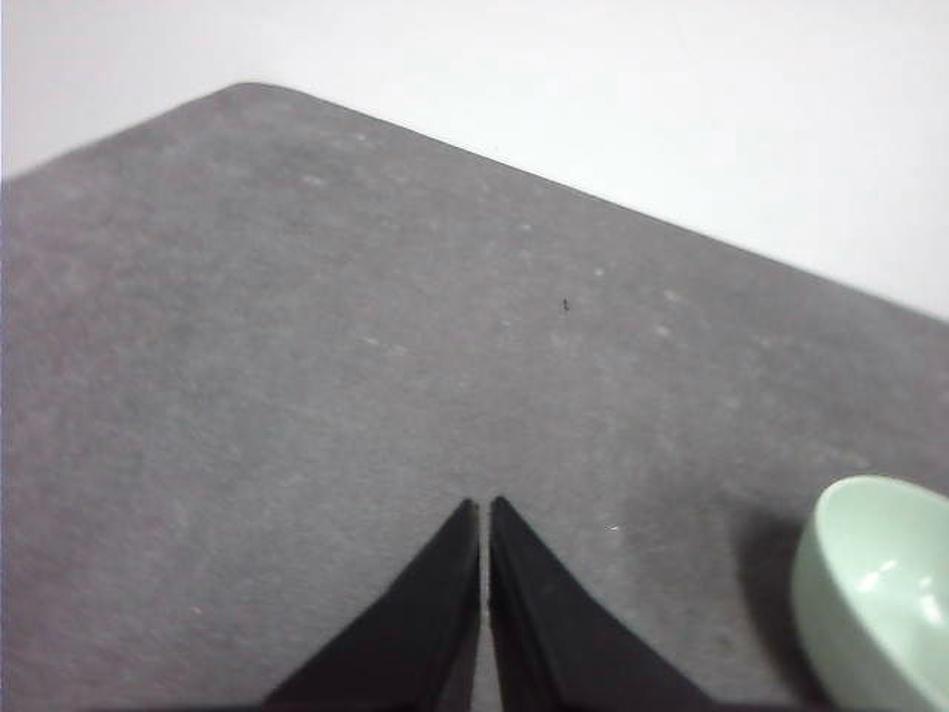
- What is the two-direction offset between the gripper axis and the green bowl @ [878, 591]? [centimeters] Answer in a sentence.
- Relative to where the gripper currently aims, the green bowl @ [878, 591] lies 17.8 cm to the right and 13.7 cm down.
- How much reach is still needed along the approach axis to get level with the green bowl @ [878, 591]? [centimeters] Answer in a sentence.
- Along where the gripper points, the separation between its tips and the green bowl @ [878, 591] is 14.7 cm.
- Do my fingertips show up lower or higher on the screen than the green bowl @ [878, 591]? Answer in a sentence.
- In the frame, the fingertips appear higher than the green bowl @ [878, 591].
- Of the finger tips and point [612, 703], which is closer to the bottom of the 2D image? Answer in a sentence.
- Point [612, 703] is closer to the bottom edge than the finger tips.
